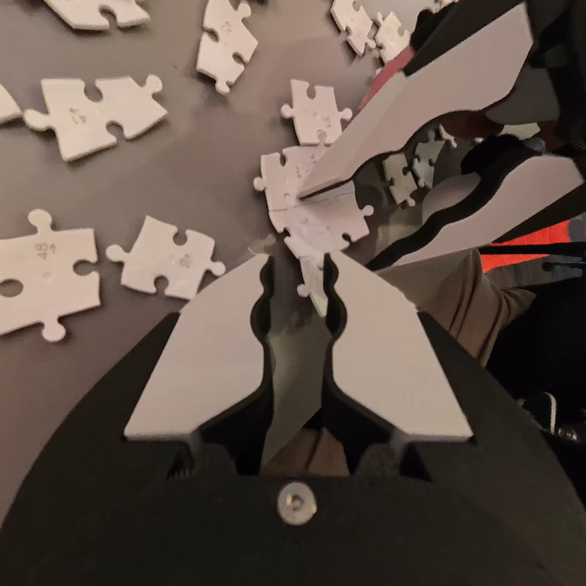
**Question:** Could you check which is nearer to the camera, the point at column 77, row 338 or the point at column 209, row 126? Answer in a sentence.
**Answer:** The point at column 77, row 338 is the nearer one.

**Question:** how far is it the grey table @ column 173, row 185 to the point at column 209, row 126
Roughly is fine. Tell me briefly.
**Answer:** roughly 3 cm

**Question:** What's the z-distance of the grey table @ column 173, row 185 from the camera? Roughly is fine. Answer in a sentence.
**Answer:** That's 12 cm.

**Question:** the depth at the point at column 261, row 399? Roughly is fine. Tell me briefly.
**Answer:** About 7 cm.

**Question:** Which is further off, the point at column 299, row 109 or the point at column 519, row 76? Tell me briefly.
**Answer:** The point at column 299, row 109, by depth.

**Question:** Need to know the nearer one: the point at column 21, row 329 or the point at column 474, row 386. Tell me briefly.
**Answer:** The point at column 474, row 386, it seems.

